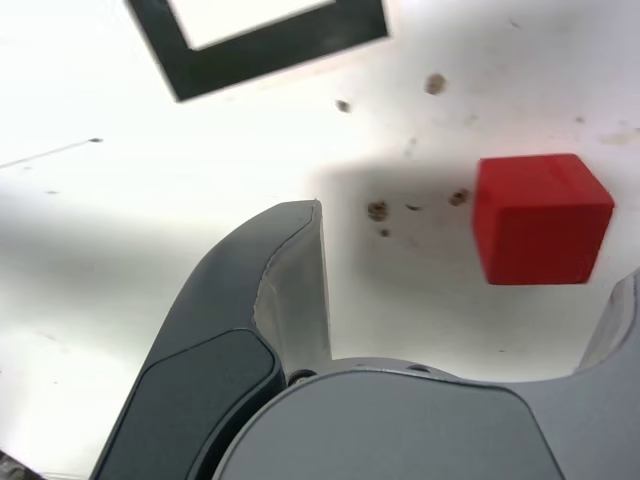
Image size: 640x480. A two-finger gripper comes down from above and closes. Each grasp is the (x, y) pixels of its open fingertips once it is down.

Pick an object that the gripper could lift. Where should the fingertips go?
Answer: [[430, 212], [630, 195]]

